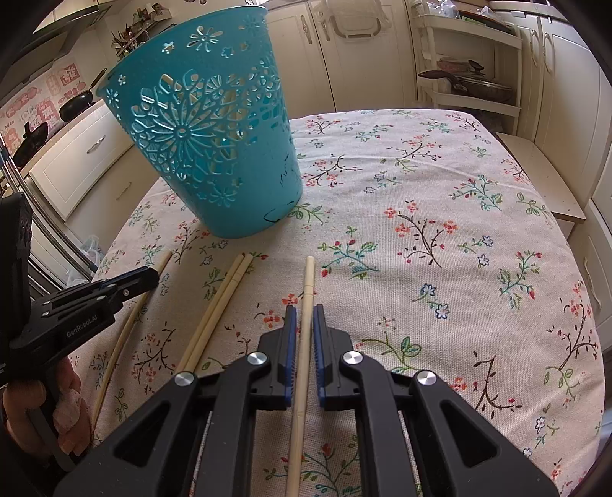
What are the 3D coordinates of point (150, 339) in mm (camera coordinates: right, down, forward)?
(-121, 65, 145)

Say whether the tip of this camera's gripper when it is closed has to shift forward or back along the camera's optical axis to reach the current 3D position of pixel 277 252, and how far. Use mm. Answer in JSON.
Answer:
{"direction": "forward", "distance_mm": 39}

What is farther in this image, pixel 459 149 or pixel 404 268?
pixel 459 149

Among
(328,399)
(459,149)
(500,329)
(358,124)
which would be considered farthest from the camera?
(358,124)

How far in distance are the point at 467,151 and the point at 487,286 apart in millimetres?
160

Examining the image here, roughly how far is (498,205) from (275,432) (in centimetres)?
21.8

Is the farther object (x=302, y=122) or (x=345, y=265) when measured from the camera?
(x=302, y=122)

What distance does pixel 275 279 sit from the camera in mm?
154

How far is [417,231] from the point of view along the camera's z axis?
0.148 meters

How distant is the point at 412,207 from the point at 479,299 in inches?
3.35

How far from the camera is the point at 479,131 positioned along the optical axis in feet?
0.665

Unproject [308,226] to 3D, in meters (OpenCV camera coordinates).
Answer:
(0.002, -0.023, 0.177)

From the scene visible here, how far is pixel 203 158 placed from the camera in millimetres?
124

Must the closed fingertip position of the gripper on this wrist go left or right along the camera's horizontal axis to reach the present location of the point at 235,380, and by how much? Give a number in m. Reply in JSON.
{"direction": "left", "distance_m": 0.025}

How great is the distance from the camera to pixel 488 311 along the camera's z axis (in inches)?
3.96

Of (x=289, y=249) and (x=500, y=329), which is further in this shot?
(x=289, y=249)

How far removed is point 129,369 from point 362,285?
18.9 cm

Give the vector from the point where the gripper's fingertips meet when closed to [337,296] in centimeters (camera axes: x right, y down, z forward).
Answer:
(1.7, -1.3, 0.6)

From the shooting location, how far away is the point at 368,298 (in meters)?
0.129

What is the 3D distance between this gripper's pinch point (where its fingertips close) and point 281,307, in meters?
0.020

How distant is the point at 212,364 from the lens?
12.5 centimetres

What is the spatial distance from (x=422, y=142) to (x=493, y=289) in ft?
0.579

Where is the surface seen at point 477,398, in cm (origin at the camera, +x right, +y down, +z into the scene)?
(8.4, 7.0, 7.5)

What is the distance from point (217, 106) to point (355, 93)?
97.3cm

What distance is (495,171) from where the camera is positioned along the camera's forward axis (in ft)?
0.520

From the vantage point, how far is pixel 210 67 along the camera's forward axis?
8.4 centimetres

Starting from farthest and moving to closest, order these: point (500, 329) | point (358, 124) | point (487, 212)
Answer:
1. point (358, 124)
2. point (487, 212)
3. point (500, 329)
